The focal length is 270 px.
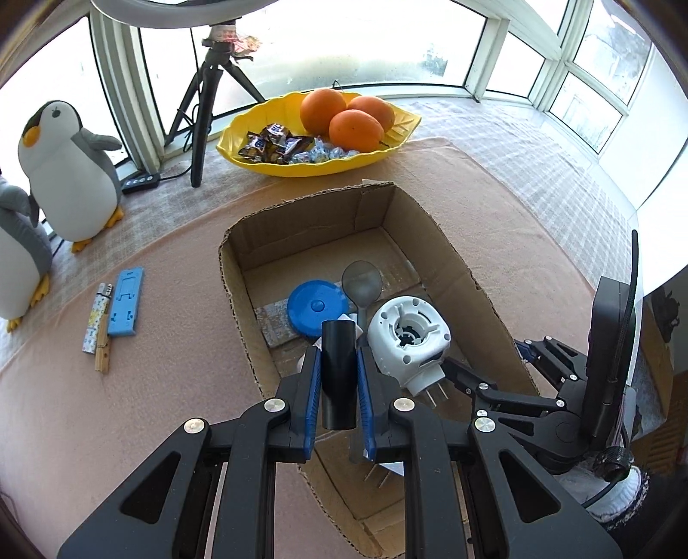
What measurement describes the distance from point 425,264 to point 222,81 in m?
0.394

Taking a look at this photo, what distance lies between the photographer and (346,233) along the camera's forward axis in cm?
26.4

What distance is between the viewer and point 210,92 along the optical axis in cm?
22.9

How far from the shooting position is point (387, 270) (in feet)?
0.827

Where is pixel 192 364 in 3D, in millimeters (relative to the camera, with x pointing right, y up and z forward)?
(-126, -68, 198)

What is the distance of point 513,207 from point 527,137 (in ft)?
1.500

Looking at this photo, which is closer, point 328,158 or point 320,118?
point 328,158

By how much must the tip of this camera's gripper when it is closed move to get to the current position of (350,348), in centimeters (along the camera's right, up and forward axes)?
(0.5, 0.6, -1.1)

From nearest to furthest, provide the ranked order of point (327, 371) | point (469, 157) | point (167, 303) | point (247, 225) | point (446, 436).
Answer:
point (446, 436), point (327, 371), point (247, 225), point (167, 303), point (469, 157)

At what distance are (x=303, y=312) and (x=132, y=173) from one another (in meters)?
0.365

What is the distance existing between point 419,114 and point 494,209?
0.296m

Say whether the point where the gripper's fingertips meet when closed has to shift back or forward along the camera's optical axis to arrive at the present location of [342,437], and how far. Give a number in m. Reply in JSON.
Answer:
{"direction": "forward", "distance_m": 0.048}

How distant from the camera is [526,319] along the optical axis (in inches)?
9.78

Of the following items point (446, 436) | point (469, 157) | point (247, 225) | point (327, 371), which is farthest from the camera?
point (469, 157)

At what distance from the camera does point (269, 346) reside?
0.203 m

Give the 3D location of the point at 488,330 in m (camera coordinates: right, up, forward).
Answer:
(0.121, -0.035, 0.189)

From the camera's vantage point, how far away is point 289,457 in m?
0.065

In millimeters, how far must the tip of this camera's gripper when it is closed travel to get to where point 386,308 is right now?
69

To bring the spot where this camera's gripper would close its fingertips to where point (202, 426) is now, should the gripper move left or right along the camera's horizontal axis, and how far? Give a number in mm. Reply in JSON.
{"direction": "left", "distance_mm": 42}

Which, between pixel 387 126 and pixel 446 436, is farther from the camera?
pixel 387 126

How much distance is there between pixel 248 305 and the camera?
203 millimetres

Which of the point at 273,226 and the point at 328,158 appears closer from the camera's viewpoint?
the point at 273,226

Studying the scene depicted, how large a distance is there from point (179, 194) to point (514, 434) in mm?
415

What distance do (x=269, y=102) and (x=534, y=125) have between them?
915mm

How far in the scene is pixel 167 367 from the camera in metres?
0.193

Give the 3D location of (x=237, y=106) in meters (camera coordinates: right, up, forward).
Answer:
(-0.175, 0.310, 0.357)

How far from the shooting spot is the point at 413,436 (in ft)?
0.212
